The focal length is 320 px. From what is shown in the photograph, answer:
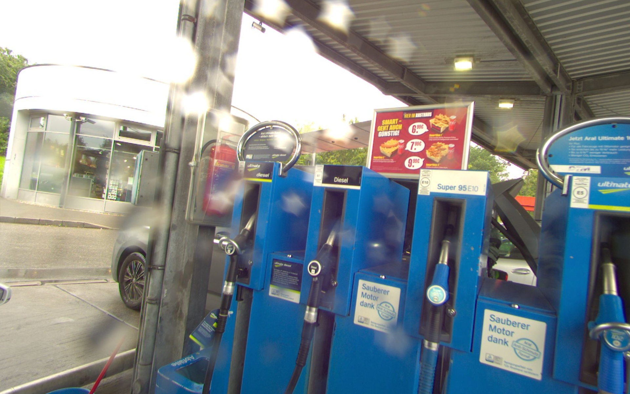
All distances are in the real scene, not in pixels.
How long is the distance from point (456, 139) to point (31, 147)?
60.6 ft

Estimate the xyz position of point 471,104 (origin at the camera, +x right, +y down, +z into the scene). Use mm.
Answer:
(605, -382, 1268)

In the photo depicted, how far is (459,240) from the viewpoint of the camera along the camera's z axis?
191 cm

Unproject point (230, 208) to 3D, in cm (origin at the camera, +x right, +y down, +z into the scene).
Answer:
(-49, 2, 186)

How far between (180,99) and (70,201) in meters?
14.1

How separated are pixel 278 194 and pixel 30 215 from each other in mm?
11175

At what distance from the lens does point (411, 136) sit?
1.28 meters

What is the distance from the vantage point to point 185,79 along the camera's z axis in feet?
6.62

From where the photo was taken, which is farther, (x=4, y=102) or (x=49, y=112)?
(x=4, y=102)

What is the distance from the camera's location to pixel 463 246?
7.04ft

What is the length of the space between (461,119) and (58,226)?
36.8 ft

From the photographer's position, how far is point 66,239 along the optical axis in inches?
302

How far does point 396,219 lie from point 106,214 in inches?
543

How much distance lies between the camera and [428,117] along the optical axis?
1.28 m

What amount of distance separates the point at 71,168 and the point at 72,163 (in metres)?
0.20

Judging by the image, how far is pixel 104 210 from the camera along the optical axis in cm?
1297

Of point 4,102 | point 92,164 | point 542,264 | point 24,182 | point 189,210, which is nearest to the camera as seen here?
point 542,264

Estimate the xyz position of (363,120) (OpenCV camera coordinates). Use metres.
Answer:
(0.19, -0.33, 1.32)

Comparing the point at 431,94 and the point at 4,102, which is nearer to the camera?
the point at 431,94

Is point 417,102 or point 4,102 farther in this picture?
point 4,102

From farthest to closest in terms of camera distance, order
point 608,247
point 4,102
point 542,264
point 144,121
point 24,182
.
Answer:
1. point 4,102
2. point 24,182
3. point 144,121
4. point 608,247
5. point 542,264

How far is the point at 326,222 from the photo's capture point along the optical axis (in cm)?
174

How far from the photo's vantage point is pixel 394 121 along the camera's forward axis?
132 cm
